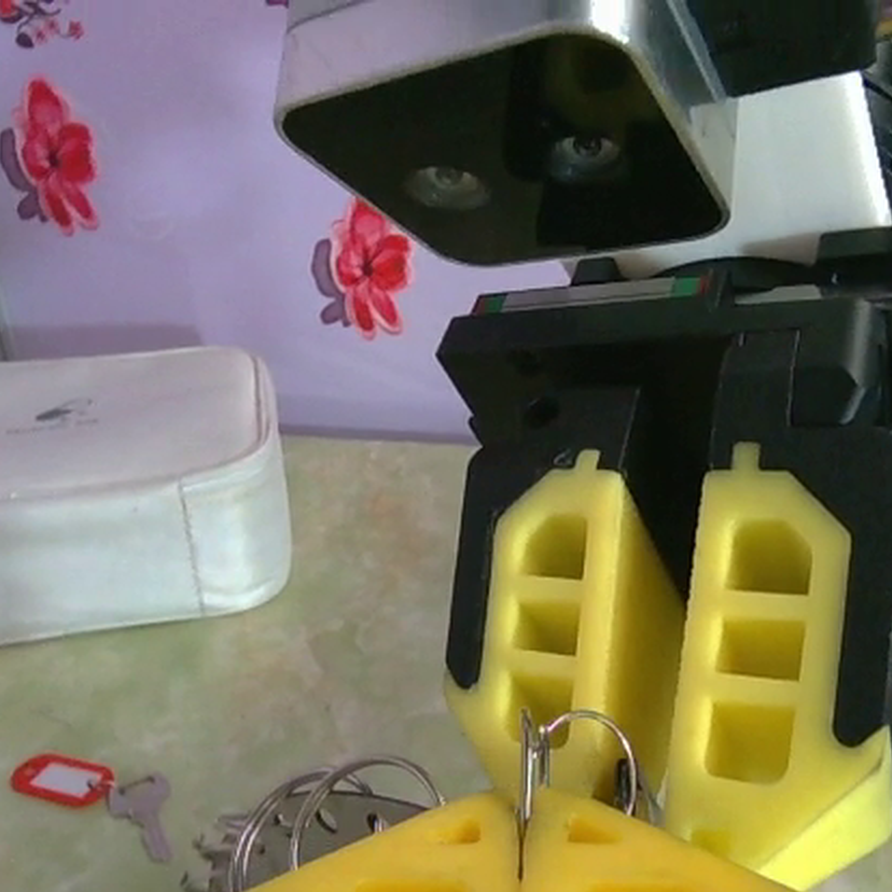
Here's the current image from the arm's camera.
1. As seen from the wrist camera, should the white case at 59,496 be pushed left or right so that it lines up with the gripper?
right
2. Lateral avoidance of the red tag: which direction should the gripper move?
right
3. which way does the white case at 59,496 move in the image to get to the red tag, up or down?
down
